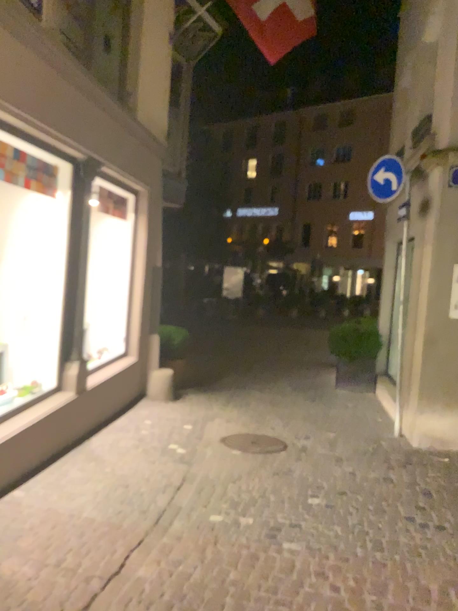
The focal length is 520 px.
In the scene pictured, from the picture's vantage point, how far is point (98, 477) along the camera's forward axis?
425 cm

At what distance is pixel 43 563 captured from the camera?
2.89 metres

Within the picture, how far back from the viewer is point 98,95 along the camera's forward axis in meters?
4.99

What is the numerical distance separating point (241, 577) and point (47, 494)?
1.68 m

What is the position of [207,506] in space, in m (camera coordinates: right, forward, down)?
(-0.15, 3.83, 1.54)

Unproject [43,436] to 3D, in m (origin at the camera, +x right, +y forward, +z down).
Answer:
(-1.58, 4.39, 1.17)

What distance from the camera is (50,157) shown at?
431 centimetres

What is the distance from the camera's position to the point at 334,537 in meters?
3.44

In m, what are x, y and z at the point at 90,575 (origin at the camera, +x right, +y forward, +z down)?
(-0.75, 2.84, 1.52)

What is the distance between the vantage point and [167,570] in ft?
9.65

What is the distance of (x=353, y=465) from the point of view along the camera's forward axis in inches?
189

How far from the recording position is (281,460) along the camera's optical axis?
487cm

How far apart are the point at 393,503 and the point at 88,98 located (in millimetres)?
4338

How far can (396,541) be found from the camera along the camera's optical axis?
3.43 meters
